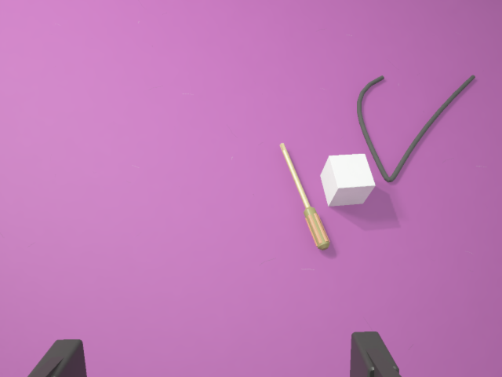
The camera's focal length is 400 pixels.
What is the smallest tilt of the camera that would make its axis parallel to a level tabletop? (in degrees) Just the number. 59
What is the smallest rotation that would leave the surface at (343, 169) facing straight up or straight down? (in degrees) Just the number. 0
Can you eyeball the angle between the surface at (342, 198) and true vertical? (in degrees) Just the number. 0
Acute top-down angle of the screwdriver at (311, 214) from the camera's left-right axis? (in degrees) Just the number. 73
